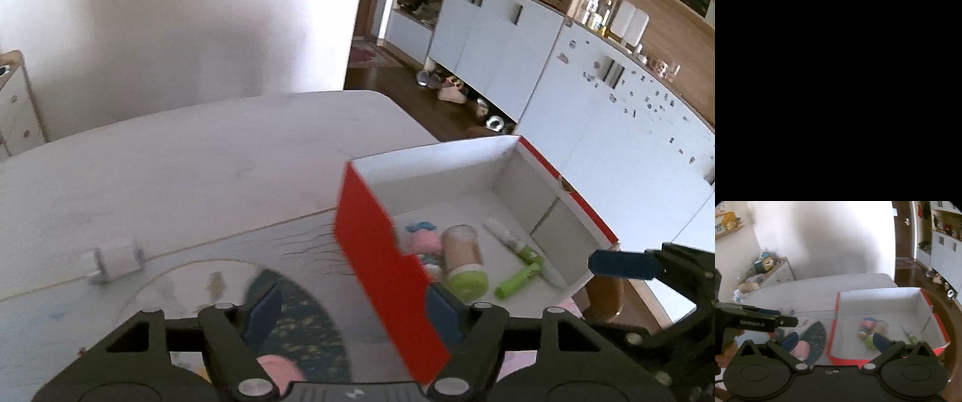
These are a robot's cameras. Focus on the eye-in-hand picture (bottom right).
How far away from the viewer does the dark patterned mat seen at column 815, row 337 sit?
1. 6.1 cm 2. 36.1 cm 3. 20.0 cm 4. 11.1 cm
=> 2
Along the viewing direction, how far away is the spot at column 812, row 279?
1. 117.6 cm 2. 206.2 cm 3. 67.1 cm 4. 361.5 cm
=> 3
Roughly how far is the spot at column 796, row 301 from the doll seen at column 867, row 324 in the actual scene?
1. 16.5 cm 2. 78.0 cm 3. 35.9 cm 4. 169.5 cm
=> 3
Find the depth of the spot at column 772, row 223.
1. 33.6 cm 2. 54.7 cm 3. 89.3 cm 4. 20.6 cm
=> 3
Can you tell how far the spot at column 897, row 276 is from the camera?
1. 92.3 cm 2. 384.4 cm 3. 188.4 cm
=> 3
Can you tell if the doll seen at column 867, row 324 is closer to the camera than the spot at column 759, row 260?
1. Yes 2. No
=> 1
